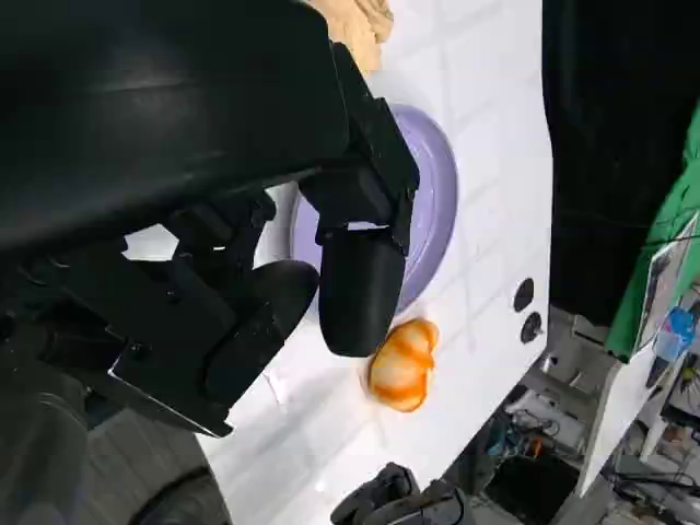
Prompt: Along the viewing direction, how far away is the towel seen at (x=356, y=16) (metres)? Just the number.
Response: 0.253

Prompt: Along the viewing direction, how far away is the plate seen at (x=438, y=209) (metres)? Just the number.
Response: 0.433

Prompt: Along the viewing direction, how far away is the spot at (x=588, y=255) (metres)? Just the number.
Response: 0.897

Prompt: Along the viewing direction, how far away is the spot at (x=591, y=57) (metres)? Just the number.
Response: 0.692

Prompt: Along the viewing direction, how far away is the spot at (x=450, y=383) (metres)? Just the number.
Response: 0.591

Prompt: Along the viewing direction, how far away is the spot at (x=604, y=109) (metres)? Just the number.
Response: 0.727

